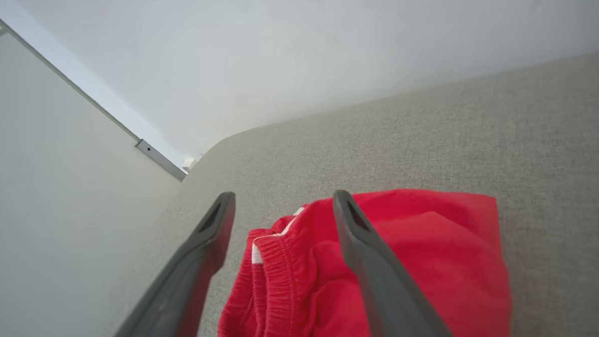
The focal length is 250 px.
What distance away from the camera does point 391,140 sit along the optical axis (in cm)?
24.7

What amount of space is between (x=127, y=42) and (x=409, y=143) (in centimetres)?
66.7

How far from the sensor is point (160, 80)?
24.54 inches

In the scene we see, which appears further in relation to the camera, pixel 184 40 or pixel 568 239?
pixel 184 40

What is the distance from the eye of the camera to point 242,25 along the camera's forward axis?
432mm

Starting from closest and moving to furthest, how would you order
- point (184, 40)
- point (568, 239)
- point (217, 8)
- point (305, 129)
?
point (568, 239), point (305, 129), point (217, 8), point (184, 40)

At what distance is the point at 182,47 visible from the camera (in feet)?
1.70

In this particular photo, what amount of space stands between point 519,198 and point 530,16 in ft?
0.90

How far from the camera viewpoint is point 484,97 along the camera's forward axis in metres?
0.24

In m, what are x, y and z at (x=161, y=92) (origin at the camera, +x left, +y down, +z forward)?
(0.376, -0.206, 0.662)

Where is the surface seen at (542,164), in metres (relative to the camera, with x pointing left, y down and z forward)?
(-0.163, -0.002, 0.166)

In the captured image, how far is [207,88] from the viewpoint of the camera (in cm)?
58.4

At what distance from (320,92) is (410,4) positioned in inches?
7.80

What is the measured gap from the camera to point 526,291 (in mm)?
124

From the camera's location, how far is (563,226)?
0.14 metres

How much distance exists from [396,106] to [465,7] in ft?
0.52

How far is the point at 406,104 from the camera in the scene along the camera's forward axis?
0.29 meters

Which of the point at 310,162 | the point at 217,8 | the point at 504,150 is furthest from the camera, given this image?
the point at 217,8

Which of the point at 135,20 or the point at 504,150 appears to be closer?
the point at 504,150

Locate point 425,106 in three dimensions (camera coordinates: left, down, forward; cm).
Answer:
(-13.2, -6.5, 26.5)

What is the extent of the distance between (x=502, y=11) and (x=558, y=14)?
0.196 feet

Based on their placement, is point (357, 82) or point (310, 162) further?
point (357, 82)

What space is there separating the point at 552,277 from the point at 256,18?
1.536 feet
